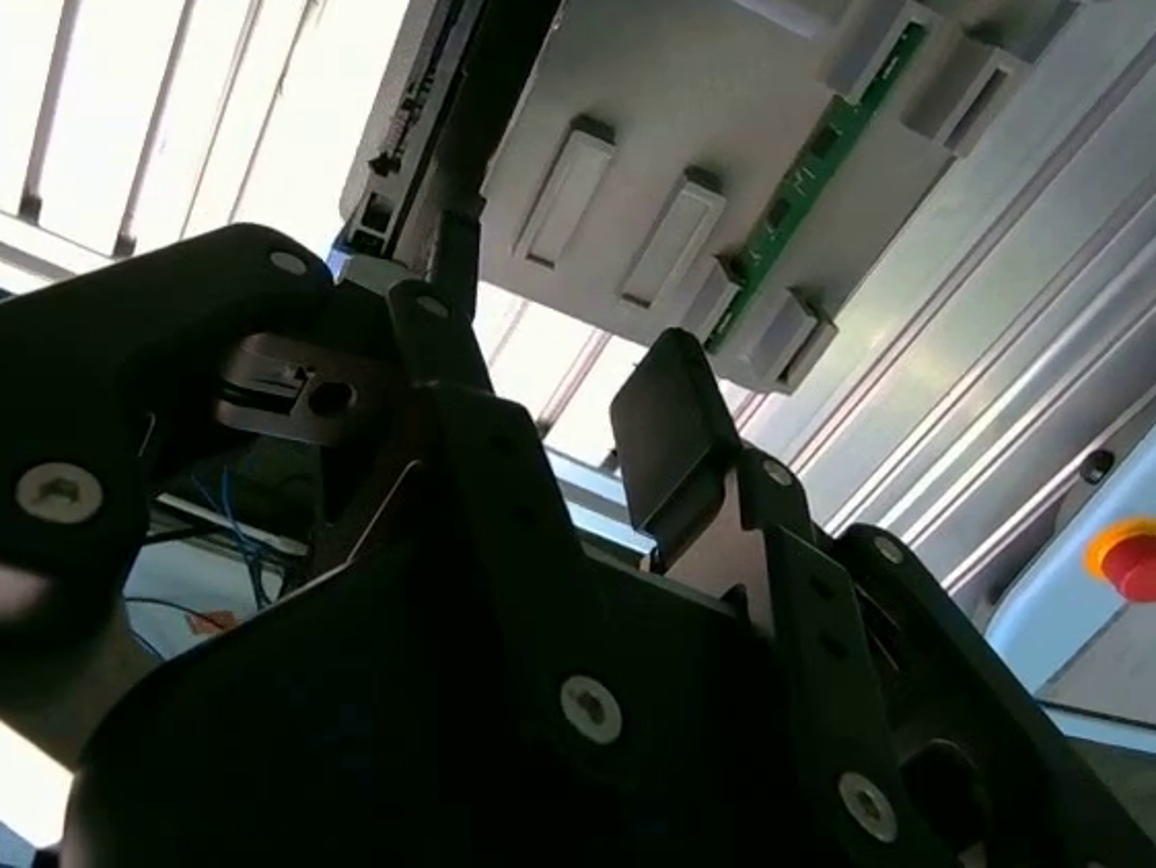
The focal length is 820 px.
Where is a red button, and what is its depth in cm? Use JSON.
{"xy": [1132, 564], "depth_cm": 34.3}
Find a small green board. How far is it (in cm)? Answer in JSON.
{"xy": [844, 122], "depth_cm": 28.7}
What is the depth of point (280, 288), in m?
0.101
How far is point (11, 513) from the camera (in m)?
0.061
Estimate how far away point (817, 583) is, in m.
0.094
